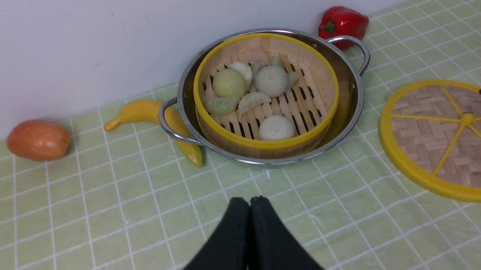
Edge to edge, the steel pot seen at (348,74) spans 27.0 cm.
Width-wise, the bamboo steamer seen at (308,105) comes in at 20.9 cm.
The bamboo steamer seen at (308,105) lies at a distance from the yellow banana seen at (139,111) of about 27.1 cm.
